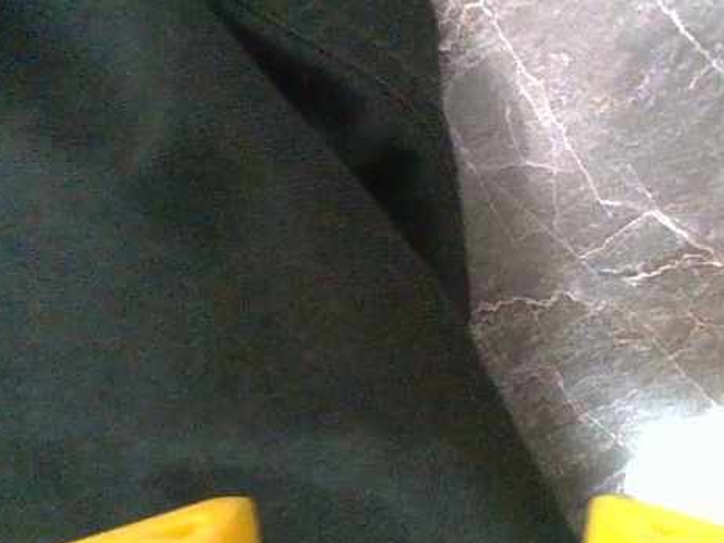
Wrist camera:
> Checking: how far is pixel <379, 336> from my camera right now in cm?
11.5 centimeters
> Say how far pixel <152, 535> is from pixel <379, 336>. Answer in cm.
5.2 centimeters
> Hey, which is nearer the camera, pixel <152, 535> or pixel <551, 518>?
Pixel <152, 535>
> What distance is pixel <699, 525> from the camera at in cm?
7.4 centimeters
> the depth at pixel <514, 507> in cm?
11.2 centimeters
> What is the Euclidean distance between pixel <244, 372> and pixel <420, 482> in cm?
4.3 centimeters
> Estimate how far from the lens pixel <244, 372> is. Answer in cm.
13.1 centimeters
> How much distance lies between pixel <699, 525> and pixel <514, 507>, point to point in cm?
4.3 centimeters
